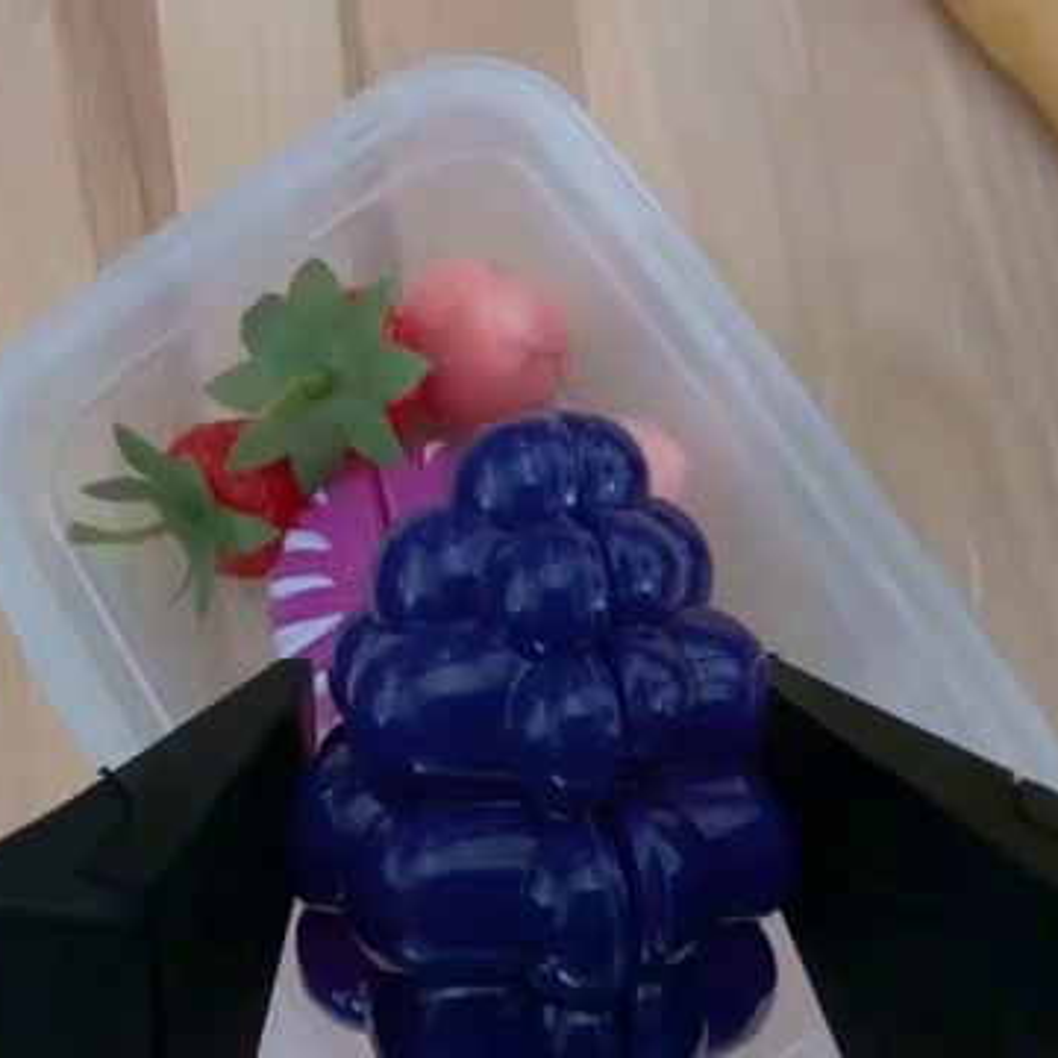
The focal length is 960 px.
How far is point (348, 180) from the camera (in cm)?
15.9
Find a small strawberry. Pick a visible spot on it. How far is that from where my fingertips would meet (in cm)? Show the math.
Where the fingertips would meet: at (522, 697), depth ≈ 10.9 cm
Small strawberry: at (227, 512), depth ≈ 16.9 cm
Ahead = object depth − fingertip depth = 16.9 − 10.9 = 6.0 cm
Right of the fingertips ≈ -4.6 cm
Down from the fingertips ≈ -2.2 cm
Distance = √(ahead² + right² + down²) = √(6.0² + (-4.6)² + (-2.2)²) = 7.9 cm
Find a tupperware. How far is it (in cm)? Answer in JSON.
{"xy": [462, 163], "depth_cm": 16.5}
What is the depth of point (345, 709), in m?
0.087
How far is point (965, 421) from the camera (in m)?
0.189
